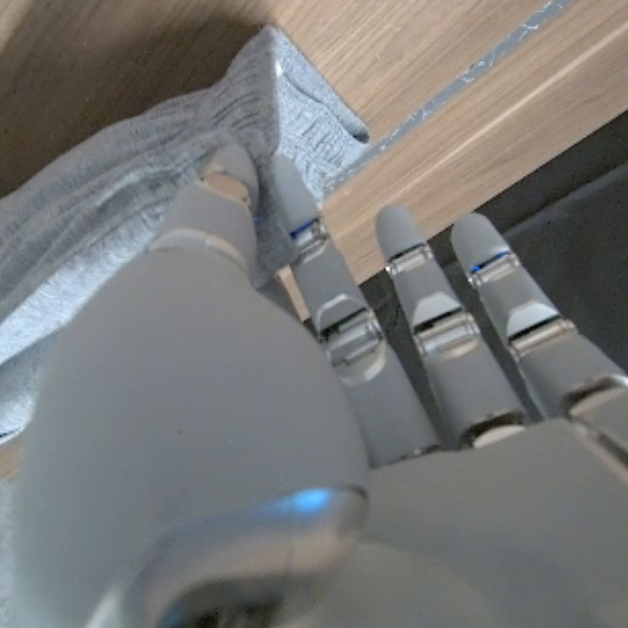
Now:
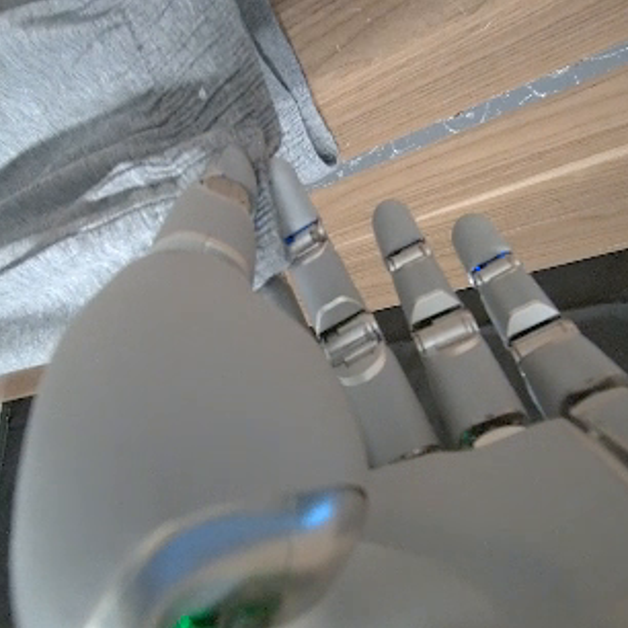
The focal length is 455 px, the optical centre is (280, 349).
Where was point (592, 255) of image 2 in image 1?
[593, 130]
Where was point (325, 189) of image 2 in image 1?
[372, 163]
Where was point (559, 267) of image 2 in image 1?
[569, 149]
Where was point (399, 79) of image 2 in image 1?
[424, 59]
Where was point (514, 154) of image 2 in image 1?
[518, 78]
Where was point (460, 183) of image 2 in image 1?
[478, 116]
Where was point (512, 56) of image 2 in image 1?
[508, 9]
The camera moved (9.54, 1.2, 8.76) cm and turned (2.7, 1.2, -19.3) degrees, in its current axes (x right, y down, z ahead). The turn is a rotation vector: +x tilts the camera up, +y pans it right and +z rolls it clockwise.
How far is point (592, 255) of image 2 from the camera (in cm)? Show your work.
In image 1: (593, 130)
Lens distortion: small, but non-square pixels can throw off triangulation
Depth by eye ≈ 50.4 cm
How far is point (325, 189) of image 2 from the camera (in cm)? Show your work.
In image 1: (372, 163)
Lens distortion: small, but non-square pixels can throw off triangulation
Depth by eye ≈ 39.0 cm
